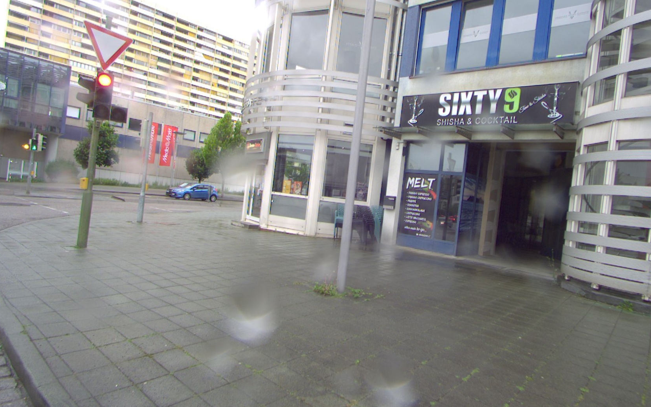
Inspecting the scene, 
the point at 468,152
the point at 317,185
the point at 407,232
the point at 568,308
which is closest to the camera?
the point at 568,308

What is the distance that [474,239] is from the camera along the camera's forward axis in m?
11.5

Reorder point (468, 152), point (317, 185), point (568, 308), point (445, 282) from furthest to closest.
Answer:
point (317, 185) → point (468, 152) → point (445, 282) → point (568, 308)

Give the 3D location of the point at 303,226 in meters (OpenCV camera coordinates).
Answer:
(-0.71, 0.71, 12.65)

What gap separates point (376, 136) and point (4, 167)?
5032 cm

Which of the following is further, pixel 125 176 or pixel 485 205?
pixel 125 176

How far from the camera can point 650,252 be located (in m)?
6.01

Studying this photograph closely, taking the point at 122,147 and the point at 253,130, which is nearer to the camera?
the point at 253,130

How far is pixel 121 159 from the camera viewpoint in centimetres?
5222

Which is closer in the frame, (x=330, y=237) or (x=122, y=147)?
(x=330, y=237)

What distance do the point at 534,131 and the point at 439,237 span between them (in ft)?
11.8

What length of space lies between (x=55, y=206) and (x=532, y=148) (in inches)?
678

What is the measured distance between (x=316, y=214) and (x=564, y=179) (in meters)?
11.4

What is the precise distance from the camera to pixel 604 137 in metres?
6.75

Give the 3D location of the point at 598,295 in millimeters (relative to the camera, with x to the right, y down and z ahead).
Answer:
(4654, 1515, 6443)

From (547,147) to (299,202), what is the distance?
7.62 metres

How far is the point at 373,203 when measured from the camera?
12507 millimetres

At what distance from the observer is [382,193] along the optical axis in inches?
501

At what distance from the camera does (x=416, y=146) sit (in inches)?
452

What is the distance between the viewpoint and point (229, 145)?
43078mm

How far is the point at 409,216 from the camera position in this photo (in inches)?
451

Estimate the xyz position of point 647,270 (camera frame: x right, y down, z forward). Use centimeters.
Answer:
(515, 102, 601)

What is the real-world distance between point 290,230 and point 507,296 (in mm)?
7778
